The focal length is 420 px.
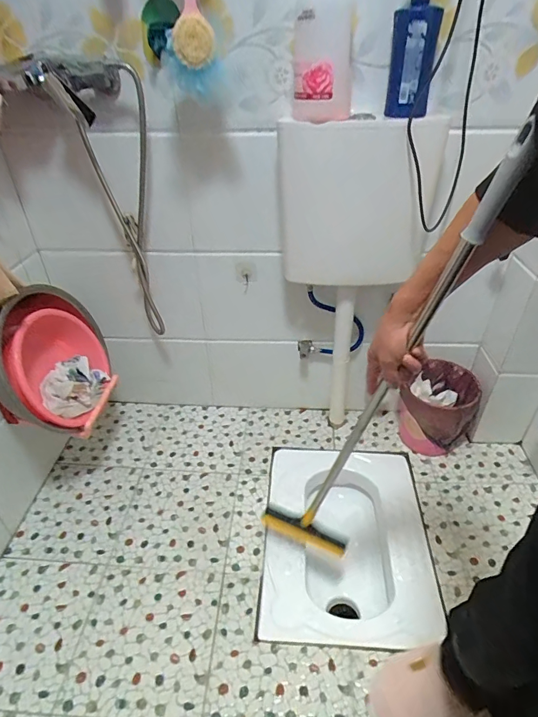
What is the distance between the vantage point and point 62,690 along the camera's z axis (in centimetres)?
85.4

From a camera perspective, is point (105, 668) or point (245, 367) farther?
point (245, 367)

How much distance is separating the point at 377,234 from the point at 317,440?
2.221 ft

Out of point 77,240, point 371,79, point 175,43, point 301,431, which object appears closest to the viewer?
point 175,43

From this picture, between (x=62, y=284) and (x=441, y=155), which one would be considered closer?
(x=441, y=155)

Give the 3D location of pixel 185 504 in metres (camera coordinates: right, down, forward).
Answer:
(-0.239, 0.416, 1.192)

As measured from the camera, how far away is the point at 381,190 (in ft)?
3.330

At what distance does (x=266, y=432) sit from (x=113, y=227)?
0.777m

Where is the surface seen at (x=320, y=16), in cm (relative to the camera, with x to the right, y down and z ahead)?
(10.0, -66.2, 81.0)

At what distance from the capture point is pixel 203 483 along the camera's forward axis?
1.246 metres

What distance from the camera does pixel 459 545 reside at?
1.095m

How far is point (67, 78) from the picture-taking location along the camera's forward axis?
0.846m

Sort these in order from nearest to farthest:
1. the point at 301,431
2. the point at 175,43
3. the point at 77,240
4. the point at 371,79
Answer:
the point at 175,43 → the point at 371,79 → the point at 77,240 → the point at 301,431

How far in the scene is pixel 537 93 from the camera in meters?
0.970

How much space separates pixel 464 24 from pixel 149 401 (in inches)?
52.47

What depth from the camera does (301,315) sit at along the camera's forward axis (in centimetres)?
127.9

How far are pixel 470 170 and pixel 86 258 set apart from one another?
1.019 metres

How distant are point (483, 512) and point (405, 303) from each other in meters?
0.894

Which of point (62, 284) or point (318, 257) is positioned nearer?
point (318, 257)

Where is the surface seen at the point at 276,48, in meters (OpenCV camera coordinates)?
(0.017, -0.704, 0.952)

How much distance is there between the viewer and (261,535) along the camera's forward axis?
1121 millimetres

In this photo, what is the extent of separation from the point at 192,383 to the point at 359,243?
76.0 cm

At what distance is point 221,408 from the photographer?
4.903 ft
